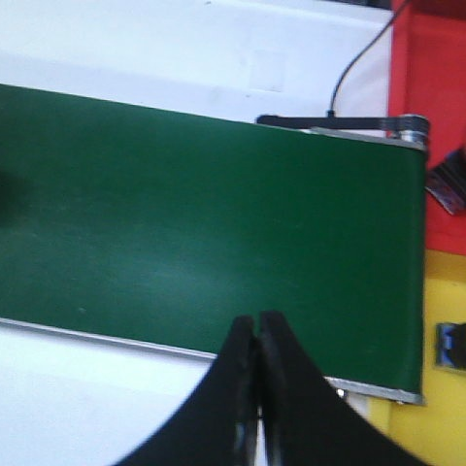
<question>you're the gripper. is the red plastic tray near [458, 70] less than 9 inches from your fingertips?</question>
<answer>No</answer>
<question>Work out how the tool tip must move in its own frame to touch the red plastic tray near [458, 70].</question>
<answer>7.1 inches to the right; 1.9 inches up; 13.4 inches forward</answer>
